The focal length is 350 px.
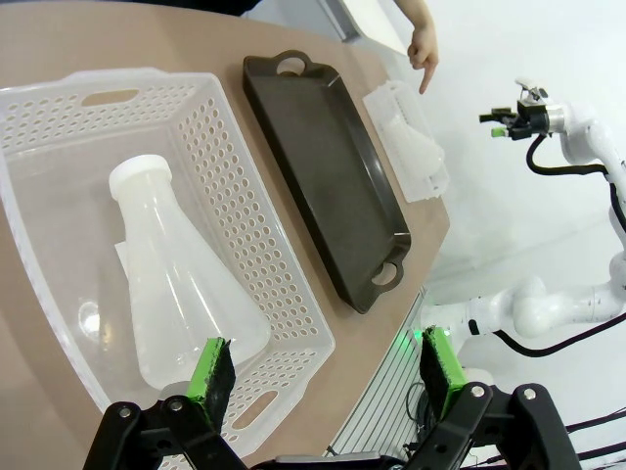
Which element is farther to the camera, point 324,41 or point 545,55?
point 545,55

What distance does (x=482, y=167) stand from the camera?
158.9 centimetres

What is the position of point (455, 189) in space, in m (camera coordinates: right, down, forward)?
(0.729, -0.257, 1.696)

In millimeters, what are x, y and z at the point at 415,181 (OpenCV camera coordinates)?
(244, -138, 808)

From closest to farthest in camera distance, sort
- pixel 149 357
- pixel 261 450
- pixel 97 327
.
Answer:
pixel 149 357 < pixel 97 327 < pixel 261 450

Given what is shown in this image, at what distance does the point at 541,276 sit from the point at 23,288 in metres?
1.987

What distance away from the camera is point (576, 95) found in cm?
122.9

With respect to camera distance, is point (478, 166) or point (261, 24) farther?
point (478, 166)

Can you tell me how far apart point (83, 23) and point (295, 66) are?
36.9 centimetres

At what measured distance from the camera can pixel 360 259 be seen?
0.559m

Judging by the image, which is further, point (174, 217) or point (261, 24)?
point (261, 24)

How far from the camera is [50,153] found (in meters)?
0.225

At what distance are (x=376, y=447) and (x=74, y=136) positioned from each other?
0.811 meters

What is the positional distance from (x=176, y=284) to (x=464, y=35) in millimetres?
1762

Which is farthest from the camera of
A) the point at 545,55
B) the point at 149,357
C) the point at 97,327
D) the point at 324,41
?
the point at 545,55

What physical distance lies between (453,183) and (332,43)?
1.180 meters

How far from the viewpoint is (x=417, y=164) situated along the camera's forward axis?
0.796 meters

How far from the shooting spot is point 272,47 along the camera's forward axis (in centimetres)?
52.9

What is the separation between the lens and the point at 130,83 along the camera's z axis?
228mm

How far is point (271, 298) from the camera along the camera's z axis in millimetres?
342

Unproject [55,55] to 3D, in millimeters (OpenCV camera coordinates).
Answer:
(-240, -172, 235)

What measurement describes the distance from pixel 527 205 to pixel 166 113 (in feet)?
5.641

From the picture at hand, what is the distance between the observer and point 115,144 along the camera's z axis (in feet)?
0.916
